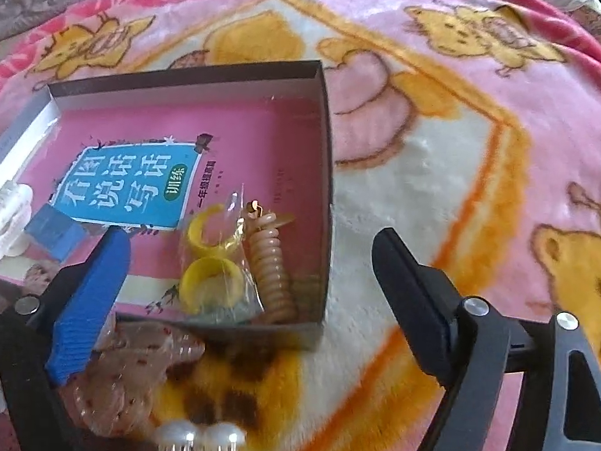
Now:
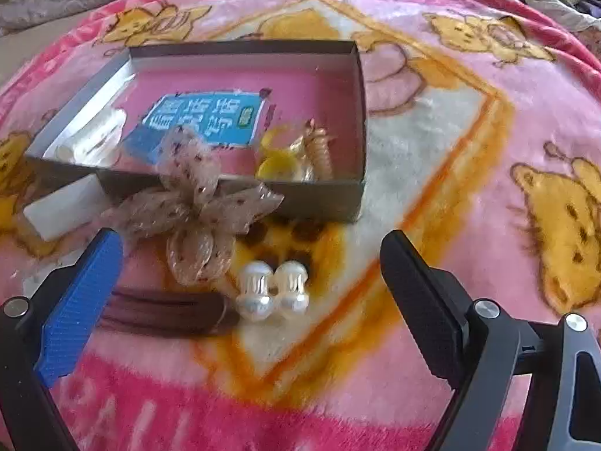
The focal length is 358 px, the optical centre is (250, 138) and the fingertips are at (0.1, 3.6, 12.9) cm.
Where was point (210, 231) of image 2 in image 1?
[118, 378]
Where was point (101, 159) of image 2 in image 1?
[8, 248]
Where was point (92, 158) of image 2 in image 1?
out of view
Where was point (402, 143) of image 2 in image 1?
[387, 214]
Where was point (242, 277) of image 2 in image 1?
[161, 443]
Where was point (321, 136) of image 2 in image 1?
[268, 224]
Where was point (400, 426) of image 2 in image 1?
out of view
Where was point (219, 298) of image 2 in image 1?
out of view
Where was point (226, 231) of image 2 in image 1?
[137, 381]
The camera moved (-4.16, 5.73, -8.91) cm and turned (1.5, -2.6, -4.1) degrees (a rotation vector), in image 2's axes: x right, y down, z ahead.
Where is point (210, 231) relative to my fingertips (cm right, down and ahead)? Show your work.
In image 1: (118, 378)
Lens distortion: too large to triangulate
Estimated depth ≈ 22.9 cm
Right of the camera ≈ -2.6 cm
Down from the camera ≈ 6.1 cm
Offset = (right, down, depth) - fingertips = (-2.6, 6.1, 22.9) - (0.1, 3.6, 12.9) = (-2.7, 2.5, 10.0) cm
Is that point where the fingertips would close? no
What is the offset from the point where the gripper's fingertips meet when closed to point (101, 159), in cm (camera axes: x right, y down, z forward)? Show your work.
In image 1: (8, 248)
Lens distortion: too large to triangulate
Estimated depth ≈ 31.4 cm
Right of the camera ≈ -13.9 cm
Down from the camera ≈ 2.0 cm
Offset = (right, down, depth) - fingertips = (-13.9, 2.0, 31.4) - (0.1, 3.6, 12.9) = (-14.0, -1.6, 18.5) cm
Is that point where the fingertips would close? no
